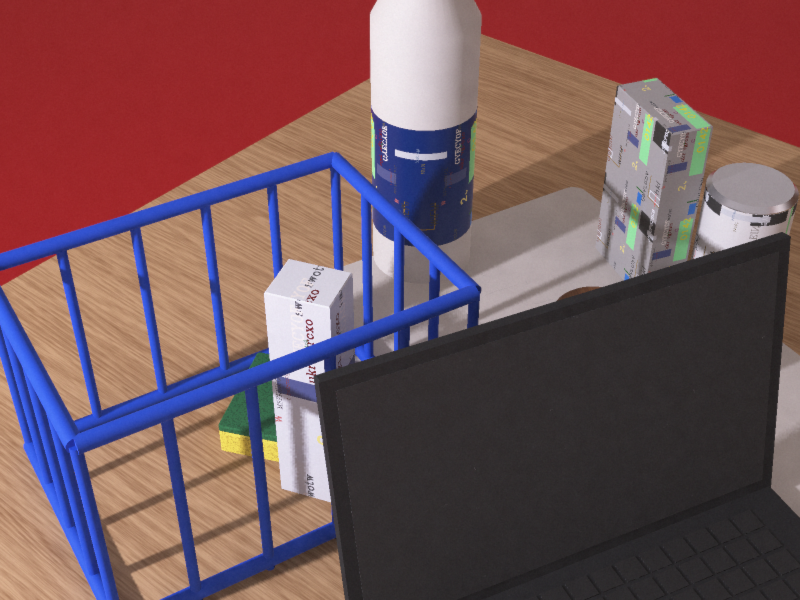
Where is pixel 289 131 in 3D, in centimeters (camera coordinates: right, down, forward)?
(-11.7, -17.8, 123.0)

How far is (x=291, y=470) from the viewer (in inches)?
32.36

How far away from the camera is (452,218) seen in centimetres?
99.2

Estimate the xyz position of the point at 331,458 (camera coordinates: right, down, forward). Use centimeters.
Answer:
(-3.8, 8.9, 65.3)

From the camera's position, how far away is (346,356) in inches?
30.24

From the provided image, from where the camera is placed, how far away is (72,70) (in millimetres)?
3163

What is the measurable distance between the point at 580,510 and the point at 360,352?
10.01 inches

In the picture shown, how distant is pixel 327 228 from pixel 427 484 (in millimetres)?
447

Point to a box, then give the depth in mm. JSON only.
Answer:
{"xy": [292, 326], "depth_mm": 735}

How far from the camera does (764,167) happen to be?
972mm

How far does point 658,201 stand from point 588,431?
0.928 feet

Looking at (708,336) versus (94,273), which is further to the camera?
(94,273)

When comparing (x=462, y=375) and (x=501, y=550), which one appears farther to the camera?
(x=501, y=550)

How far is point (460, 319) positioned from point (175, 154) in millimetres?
1970

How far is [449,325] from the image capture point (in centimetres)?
98.2

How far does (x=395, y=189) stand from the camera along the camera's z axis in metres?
0.973

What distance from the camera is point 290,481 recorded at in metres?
0.830
